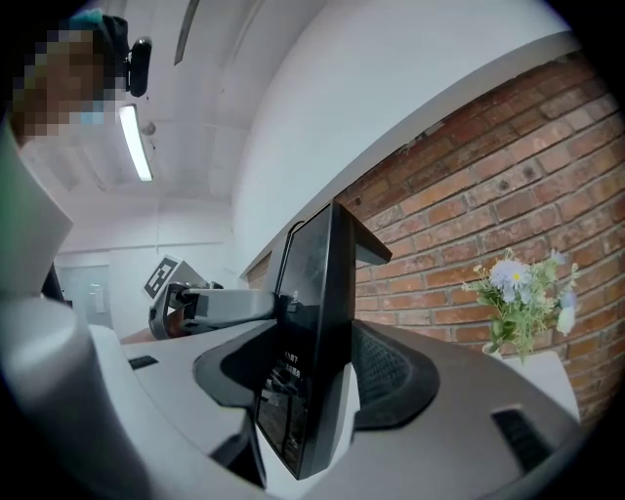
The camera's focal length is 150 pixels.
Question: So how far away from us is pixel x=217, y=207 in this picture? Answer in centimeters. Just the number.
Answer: 274.3

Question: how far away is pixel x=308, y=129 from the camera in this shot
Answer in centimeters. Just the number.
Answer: 58.4

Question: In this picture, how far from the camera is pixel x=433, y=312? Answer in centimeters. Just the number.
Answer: 35.8

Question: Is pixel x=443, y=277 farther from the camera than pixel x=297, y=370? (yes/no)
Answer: Yes

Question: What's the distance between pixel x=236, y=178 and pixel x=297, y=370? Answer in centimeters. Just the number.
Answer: 294.6

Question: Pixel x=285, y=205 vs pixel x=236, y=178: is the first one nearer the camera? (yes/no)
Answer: Yes

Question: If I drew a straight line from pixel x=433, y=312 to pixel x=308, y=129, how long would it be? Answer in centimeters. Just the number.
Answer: 88.0

